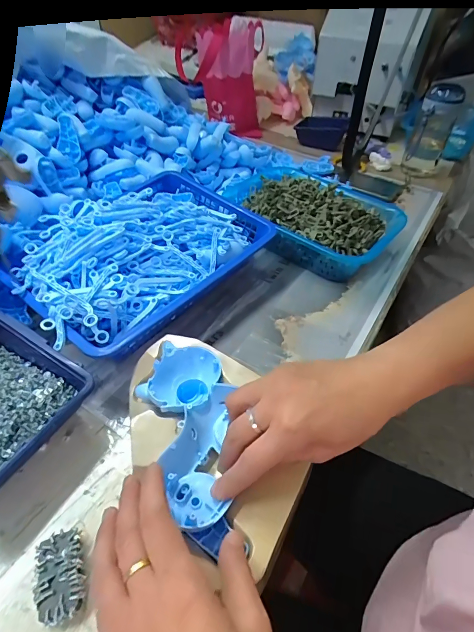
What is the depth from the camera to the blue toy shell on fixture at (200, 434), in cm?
30.4
